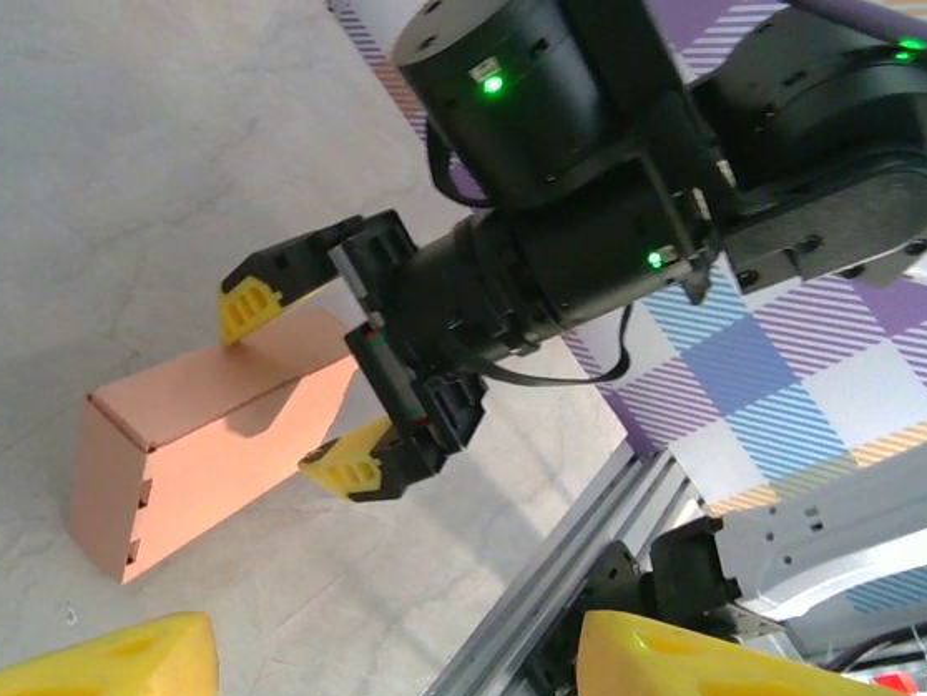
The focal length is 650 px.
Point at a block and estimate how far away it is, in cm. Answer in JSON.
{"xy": [190, 439], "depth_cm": 27.7}
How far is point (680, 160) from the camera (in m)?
0.201
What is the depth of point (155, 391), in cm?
27.8
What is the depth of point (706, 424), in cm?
75.8
